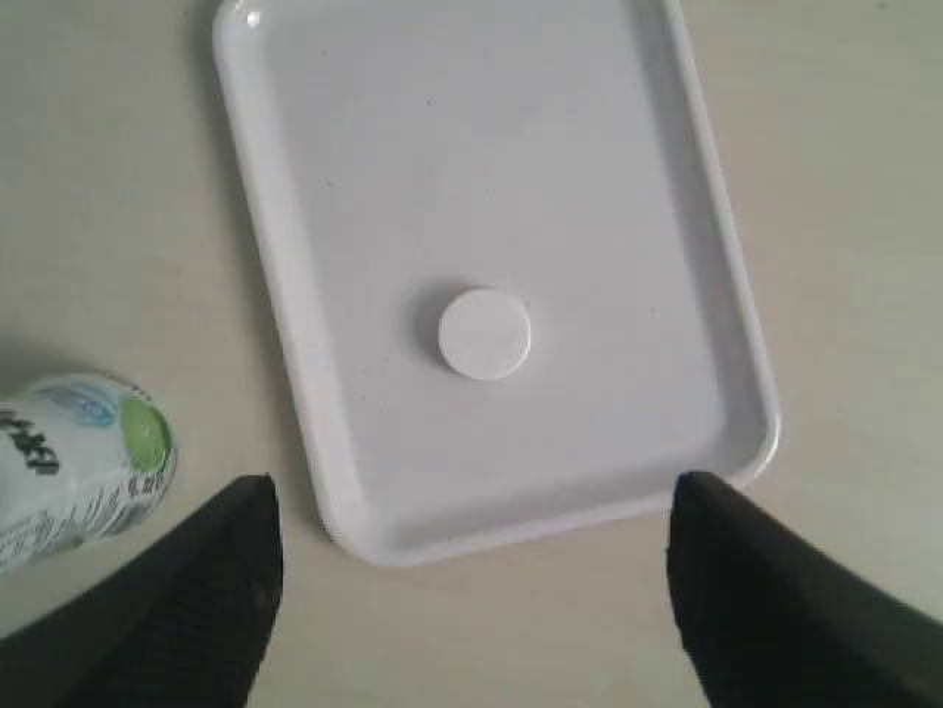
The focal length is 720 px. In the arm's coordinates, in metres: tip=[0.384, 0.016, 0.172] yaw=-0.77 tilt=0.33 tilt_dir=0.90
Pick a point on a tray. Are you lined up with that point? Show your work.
Tray: at (436, 151)
Where the gripper would land: (478, 390)
Gap right in the picture: about -0.020 m
Gap up in the picture: about 0.104 m
Picture right, in the arm's axes = (cos(yaw), sin(yaw)) = (cos(-0.77), sin(-0.77)) = (0.718, -0.696)
Picture up, in the arm's axes = (-sin(yaw), cos(yaw)) = (0.696, 0.718)
Move = gap right * picture right + gap up * picture up = -0.020 * (0.718, -0.696) + 0.104 * (0.696, 0.718) = (0.058, 0.089) m
Goal = tip + move = (0.384, 0.016) + (0.058, 0.089) = (0.442, 0.105) m
Length of the move = sqrt(0.058^2 + 0.089^2) = 0.106 m
Lined up (within 0.02 m)? 0.106 >= 0.02, so no
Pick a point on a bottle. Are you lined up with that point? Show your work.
Bottle: at (86, 443)
Where the gripper would land: (478, 390)
Gap right in the picture: about -0.132 m
Gap up in the picture: about -0.012 m
Picture right, in the arm's axes = (cos(yaw), sin(yaw)) = (cos(-0.77), sin(-0.77)) = (0.718, -0.696)
Picture up, in the arm's axes = (-sin(yaw), cos(yaw)) = (0.696, 0.718)
Move = gap right * picture right + gap up * picture up = -0.132 * (0.718, -0.696) + (-0.012) * (0.696, 0.718) = (-0.103, 0.083) m
Goal = tip + move = (0.384, 0.016) + (-0.103, 0.083) = (0.281, 0.099) m
Length of the move = sqrt((-0.103)^2 + 0.083^2) = 0.132 m
Lined up (within 0.02 m)? 0.132 >= 0.02, so no
